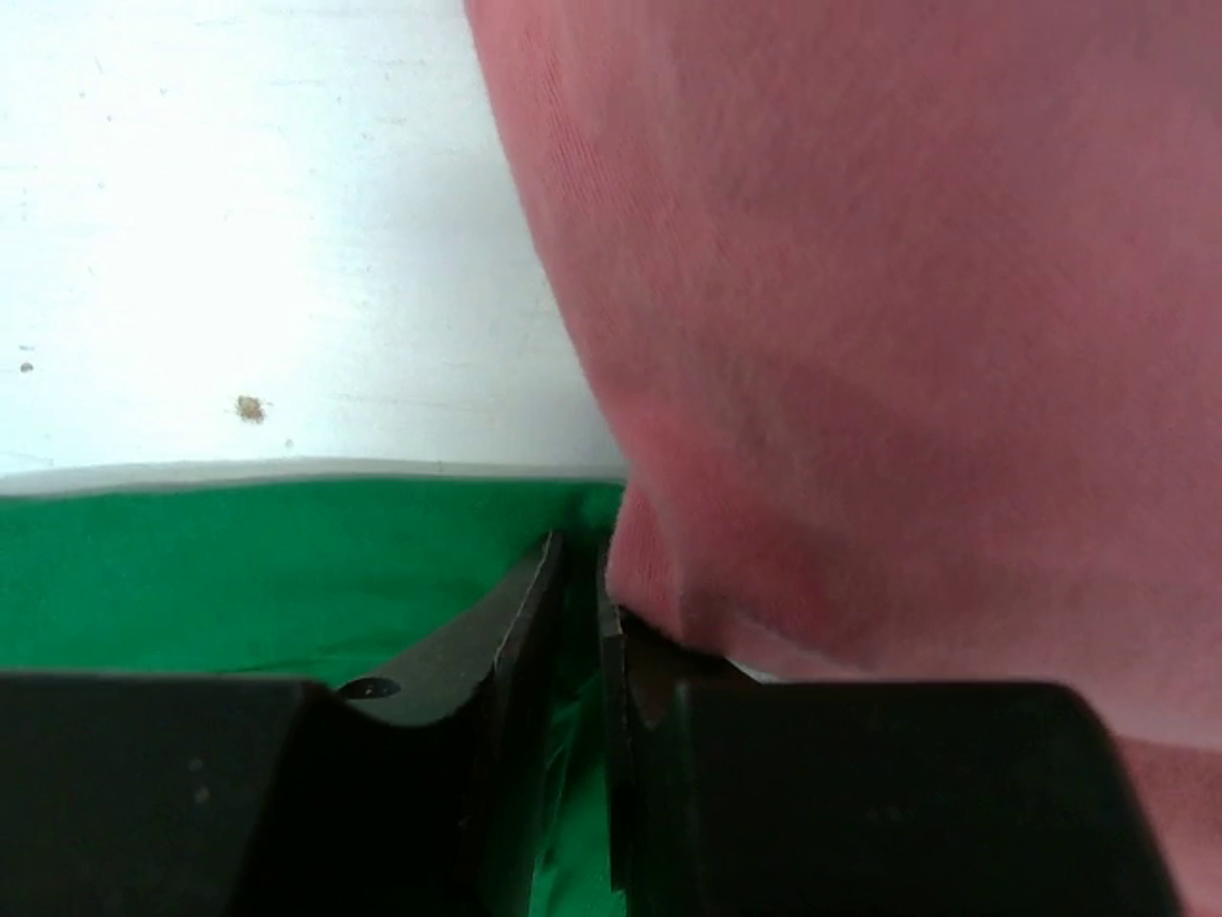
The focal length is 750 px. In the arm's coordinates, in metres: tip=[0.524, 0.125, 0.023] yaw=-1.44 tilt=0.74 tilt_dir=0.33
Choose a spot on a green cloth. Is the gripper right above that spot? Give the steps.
Green cloth: at (308, 577)
Spot straight below the gripper: (583, 548)
Offset right in the picture ≈ -0.062 m
Offset up in the picture ≈ -0.010 m
Picture right, in the arm's axes = (cos(yaw), sin(yaw)) = (cos(-1.44), sin(-1.44)) = (0.130, -0.991)
Picture up, in the arm's axes = (-sin(yaw), cos(yaw)) = (0.991, 0.130)
Move = offset right * picture right + offset up * picture up = -0.062 * (0.130, -0.991) + (-0.010) * (0.991, 0.130) = (-0.018, 0.060) m
Target = tip + move = (0.524, 0.125) + (-0.018, 0.060) = (0.506, 0.185) m
Length of the move = sqrt((-0.018)^2 + 0.060^2) = 0.063 m
Lined up (within 0.02 m)? 0.063 >= 0.02, so no
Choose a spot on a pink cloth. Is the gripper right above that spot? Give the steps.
Pink cloth: at (881, 253)
Spot straight below the gripper: (583, 548)
Offset right in the picture ≈ 0.053 m
Offset up in the picture ≈ 0.056 m
Picture right, in the arm's axes = (cos(yaw), sin(yaw)) = (cos(-1.44), sin(-1.44)) = (0.130, -0.991)
Picture up, in the arm's axes = (-sin(yaw), cos(yaw)) = (0.991, 0.130)
Move = offset right * picture right + offset up * picture up = 0.053 * (0.130, -0.991) + 0.056 * (0.991, 0.130) = (0.062, -0.045) m
Target = tip + move = (0.524, 0.125) + (0.062, -0.045) = (0.586, 0.080) m
Length of the move = sqrt(0.062^2 + (-0.045)^2) = 0.077 m
Lined up (within 0.02 m)? 0.077 >= 0.02, so no
